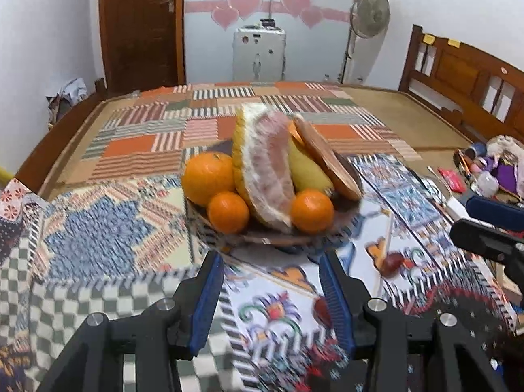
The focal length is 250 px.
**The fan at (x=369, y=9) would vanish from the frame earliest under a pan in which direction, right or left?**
left

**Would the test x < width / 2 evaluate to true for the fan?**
no

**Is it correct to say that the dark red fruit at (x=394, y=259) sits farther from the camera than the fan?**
no

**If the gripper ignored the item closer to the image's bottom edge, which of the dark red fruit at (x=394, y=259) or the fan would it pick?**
the fan

